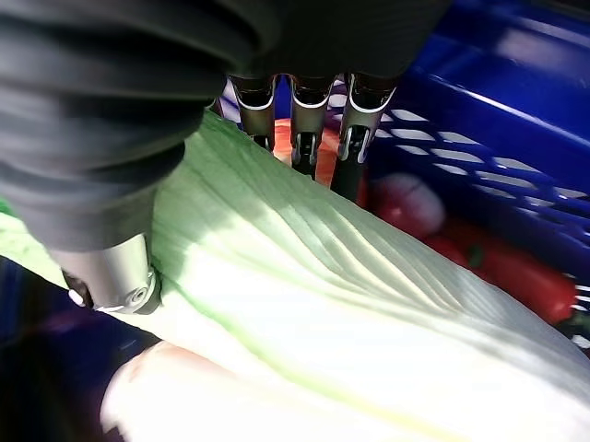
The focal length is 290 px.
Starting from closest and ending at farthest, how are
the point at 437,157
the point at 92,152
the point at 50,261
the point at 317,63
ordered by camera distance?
the point at 92,152
the point at 317,63
the point at 50,261
the point at 437,157

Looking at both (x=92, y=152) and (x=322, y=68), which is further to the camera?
(x=322, y=68)

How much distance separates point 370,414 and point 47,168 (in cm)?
12.8

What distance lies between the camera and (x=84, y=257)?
0.238 feet

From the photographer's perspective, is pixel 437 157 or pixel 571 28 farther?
pixel 437 157

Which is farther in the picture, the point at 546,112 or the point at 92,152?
the point at 546,112

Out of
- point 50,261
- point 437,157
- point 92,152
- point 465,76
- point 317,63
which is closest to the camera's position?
point 92,152

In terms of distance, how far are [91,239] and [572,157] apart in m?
0.184

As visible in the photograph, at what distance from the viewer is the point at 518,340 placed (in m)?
0.120

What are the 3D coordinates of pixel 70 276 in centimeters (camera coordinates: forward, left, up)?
(8.0, 5.6, -1.1)

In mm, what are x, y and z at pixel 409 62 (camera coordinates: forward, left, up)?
(87, -38, 50)

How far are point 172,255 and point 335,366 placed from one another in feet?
0.239

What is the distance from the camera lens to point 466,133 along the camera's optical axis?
0.154 metres

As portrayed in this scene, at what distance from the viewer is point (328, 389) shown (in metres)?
0.113

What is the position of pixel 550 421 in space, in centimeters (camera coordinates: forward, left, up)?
(10.7, -10.0, -6.9)

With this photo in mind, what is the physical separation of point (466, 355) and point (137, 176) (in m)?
0.131

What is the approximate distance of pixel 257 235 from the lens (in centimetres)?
10.7

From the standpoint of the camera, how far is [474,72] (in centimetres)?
12.3

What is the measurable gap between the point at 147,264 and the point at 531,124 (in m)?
0.163

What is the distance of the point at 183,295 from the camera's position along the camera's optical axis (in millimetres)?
108

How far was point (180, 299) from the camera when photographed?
10.8 cm

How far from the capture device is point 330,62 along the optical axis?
7.8 cm

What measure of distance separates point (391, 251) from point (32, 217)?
0.387ft
